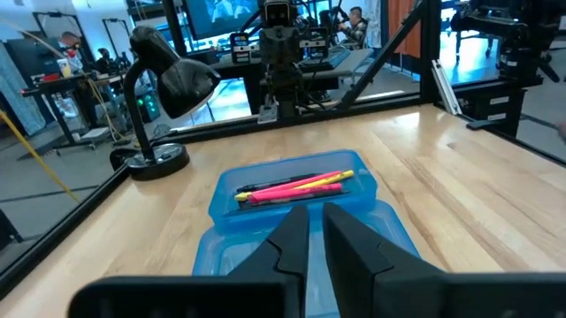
1. Sideways move to line up with the yellow pencil at (334, 178), please. Answer in inches.
2.4 inches right, roughly.
2. What's the remaining forward stroke to the yellow pencil at (334, 178), in inches?
11.5 inches forward.
